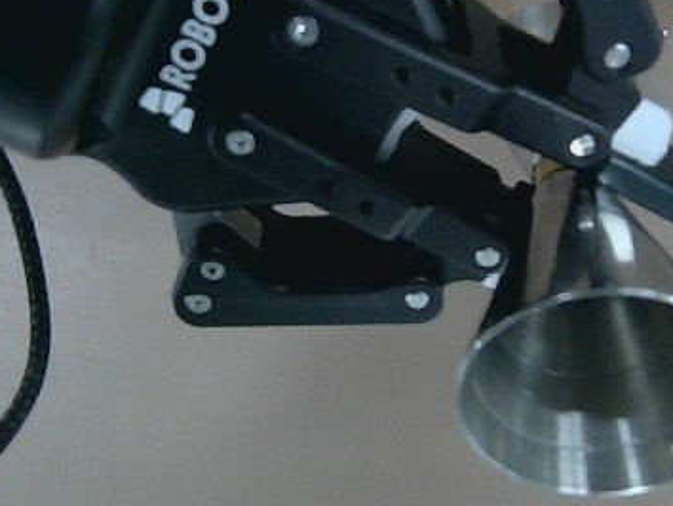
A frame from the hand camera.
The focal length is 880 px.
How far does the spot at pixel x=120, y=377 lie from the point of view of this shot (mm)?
440 millimeters
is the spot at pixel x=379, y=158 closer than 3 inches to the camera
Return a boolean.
False
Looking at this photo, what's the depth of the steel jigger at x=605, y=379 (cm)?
15.5 centimeters
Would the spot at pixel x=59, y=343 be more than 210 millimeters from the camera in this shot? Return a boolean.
True
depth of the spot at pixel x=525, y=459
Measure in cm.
14.9 centimeters
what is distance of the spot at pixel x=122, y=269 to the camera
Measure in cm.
42.0 centimeters
